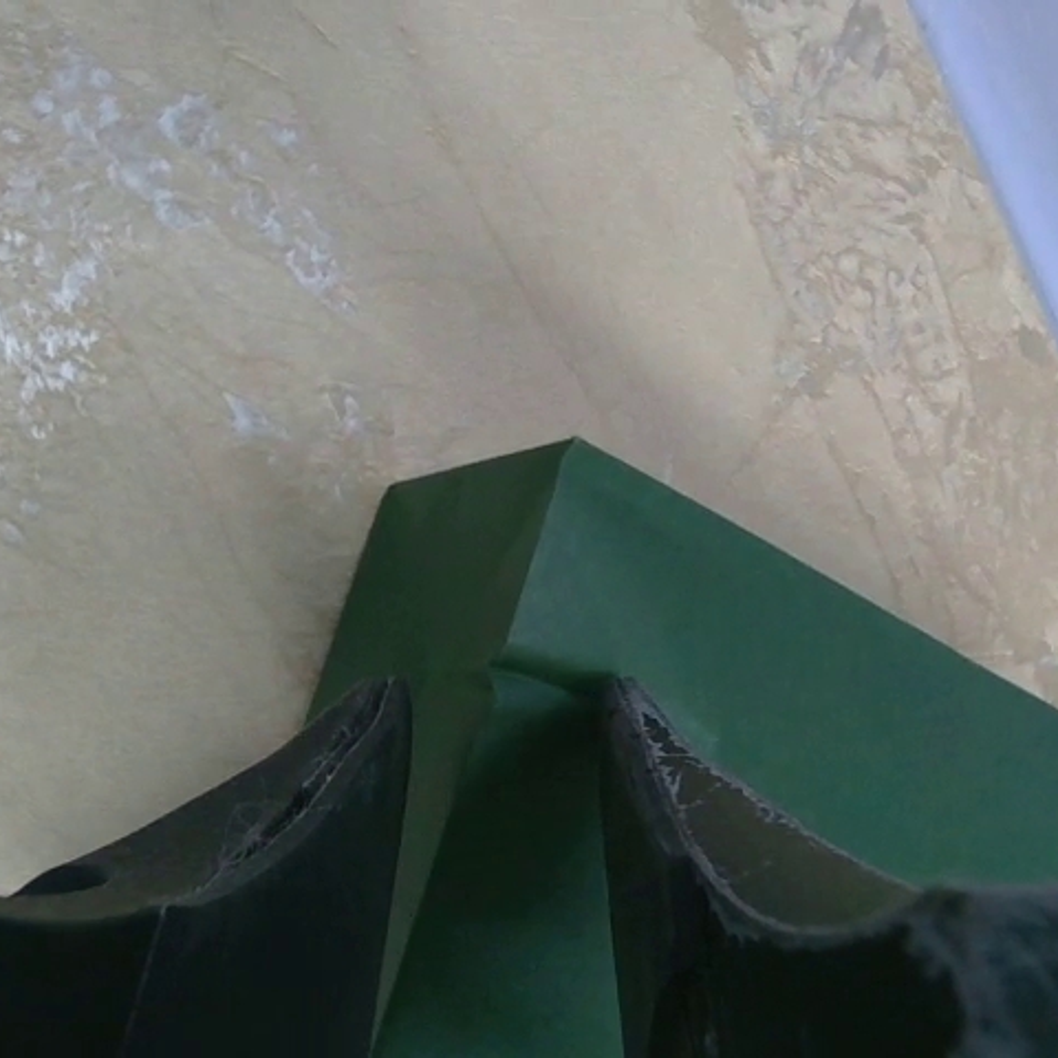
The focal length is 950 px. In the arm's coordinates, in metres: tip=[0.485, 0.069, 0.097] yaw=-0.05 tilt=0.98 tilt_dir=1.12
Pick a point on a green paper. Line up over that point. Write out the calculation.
Green paper: at (552, 578)
Going straight down, the gripper lands at: (502, 692)
Gap right in the image ≈ 0.007 m
Gap up in the image ≈ 0.018 m
Image right, in the arm's axes = (cos(yaw), sin(yaw)) = (cos(-0.05), sin(-0.05)) = (0.999, -0.050)
Image up, in the arm's axes = (-sin(yaw), cos(yaw)) = (0.050, 0.999)
Move = gap right · image right + gap up · image up = 0.007 · (0.999, -0.050) + 0.018 · (0.050, 0.999) = (0.008, 0.018) m
New position = tip + move = (0.485, 0.069) + (0.008, 0.018) = (0.493, 0.087) m
Distance to move = √(0.008² + 0.018²) = 0.01970 m
Lined up to begin with (within 0.02 m)? 0.01970 < 0.02, so yes
